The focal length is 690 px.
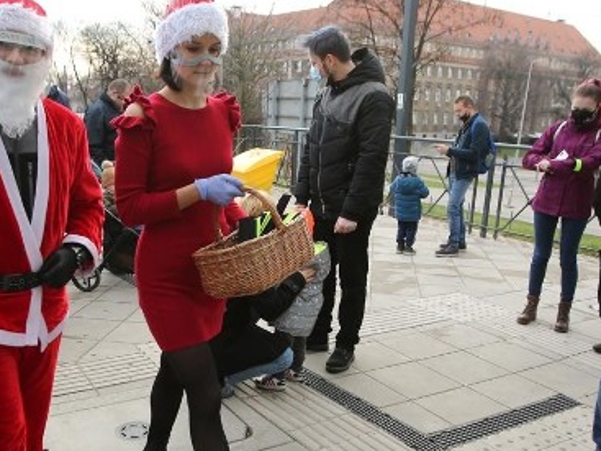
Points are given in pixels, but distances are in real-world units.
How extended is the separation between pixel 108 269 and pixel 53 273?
465 cm

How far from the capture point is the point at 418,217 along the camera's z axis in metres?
8.77

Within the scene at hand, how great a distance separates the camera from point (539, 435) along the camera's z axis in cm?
382

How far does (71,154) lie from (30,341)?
26.2 inches

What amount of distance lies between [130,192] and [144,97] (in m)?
0.36

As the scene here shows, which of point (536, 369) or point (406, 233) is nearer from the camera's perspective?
point (536, 369)

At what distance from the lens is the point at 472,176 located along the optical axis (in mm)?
8968

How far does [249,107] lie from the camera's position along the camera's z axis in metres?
28.6

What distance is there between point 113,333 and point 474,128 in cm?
559

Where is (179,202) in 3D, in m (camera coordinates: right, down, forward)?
(-0.43, -0.08, 2.43)

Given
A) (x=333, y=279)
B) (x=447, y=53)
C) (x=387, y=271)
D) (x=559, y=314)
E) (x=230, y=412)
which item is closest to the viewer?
(x=230, y=412)

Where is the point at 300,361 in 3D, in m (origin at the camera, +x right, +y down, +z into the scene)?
(-0.01, 0.88, 4.43)

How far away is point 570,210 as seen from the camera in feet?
18.4

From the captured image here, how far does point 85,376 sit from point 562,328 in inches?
147

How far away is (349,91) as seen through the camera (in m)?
4.25

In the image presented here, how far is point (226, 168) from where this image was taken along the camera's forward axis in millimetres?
2680

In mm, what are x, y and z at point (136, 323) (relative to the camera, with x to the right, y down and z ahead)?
(-1343, 800, 5484)

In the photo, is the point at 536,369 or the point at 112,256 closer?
the point at 536,369

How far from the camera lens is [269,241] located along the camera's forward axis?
2.49 m

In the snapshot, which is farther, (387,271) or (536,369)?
(387,271)

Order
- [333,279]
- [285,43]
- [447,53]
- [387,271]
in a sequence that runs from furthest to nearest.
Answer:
1. [285,43]
2. [447,53]
3. [387,271]
4. [333,279]

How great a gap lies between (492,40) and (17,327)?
244 feet

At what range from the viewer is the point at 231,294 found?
2438 mm
